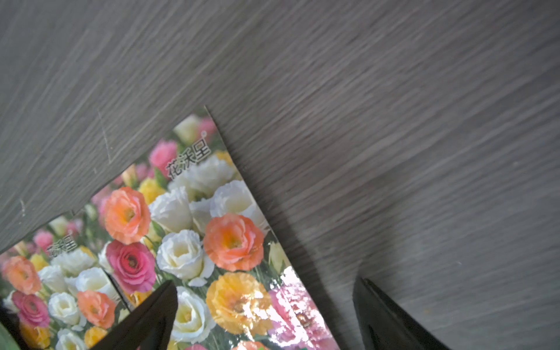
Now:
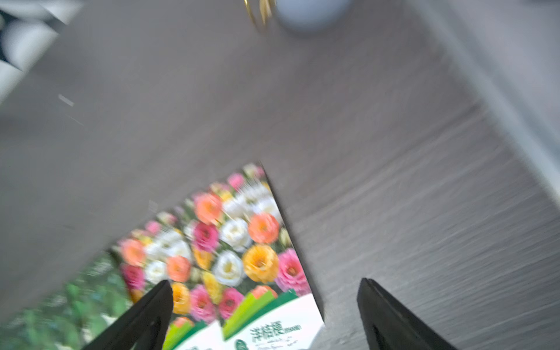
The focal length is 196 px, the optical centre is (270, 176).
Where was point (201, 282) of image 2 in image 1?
hidden
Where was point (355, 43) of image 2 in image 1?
out of view
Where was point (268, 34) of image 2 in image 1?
out of view
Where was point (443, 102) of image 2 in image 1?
out of view
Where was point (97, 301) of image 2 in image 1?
out of view
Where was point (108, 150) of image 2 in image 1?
out of view
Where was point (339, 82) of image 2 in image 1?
out of view
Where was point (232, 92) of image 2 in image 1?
out of view
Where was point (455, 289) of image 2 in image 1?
out of view
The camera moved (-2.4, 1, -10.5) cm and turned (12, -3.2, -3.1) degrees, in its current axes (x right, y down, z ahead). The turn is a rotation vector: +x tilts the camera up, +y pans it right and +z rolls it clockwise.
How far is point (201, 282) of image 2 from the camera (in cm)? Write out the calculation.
Same point in image 1: hidden, so can't triangulate
Depth ~ 22.5 cm
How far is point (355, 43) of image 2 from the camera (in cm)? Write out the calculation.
Same point in image 1: out of view, so can't triangulate
Depth ~ 18.3 cm
